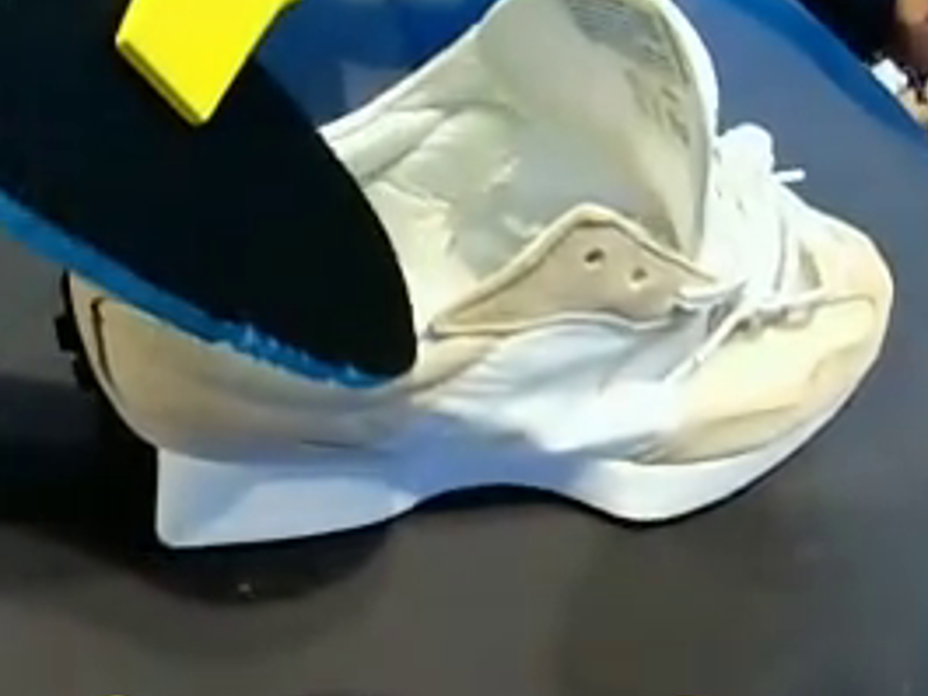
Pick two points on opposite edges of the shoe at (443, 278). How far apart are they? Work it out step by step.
True size ≈ 14.0 cm
Endpoints: (340, 121), (591, 504)
Size in pixels = √((591 − 340)² + (504 − 121)²) = 458 px
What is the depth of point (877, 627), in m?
0.222
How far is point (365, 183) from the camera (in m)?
0.214
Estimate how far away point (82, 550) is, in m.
0.221
